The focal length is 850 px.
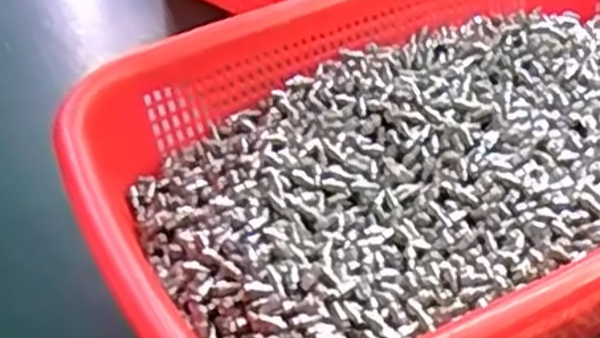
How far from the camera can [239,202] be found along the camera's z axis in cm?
33.5

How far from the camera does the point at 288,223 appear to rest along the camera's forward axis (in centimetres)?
32.6

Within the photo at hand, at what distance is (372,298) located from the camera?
30.4 centimetres

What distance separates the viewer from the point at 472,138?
14.28 inches

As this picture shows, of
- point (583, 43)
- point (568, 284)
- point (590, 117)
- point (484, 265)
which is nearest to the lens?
point (568, 284)

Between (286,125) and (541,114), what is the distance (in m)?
0.113

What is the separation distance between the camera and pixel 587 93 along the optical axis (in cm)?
36.5

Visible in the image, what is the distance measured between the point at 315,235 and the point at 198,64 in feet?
0.358

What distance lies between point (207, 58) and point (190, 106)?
0.075 ft

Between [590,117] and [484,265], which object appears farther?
[590,117]

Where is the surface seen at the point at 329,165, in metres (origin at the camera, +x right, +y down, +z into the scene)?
(0.012, -0.002, 0.352)

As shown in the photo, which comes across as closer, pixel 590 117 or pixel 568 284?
pixel 568 284

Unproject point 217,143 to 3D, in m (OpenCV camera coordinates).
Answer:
(-0.035, -0.011, 0.381)

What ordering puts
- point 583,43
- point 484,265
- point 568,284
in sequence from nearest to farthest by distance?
point 568,284 → point 484,265 → point 583,43

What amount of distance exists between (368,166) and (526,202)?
69mm

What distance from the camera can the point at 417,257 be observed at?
12.76 inches

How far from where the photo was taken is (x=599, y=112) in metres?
0.355

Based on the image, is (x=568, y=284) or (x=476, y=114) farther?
(x=476, y=114)

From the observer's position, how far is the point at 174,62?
1.252 ft

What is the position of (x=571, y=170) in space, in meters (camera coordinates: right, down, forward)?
(0.109, 0.001, 0.329)

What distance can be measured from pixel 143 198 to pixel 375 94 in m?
0.109

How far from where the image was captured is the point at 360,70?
0.396 metres

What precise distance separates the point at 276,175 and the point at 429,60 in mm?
106
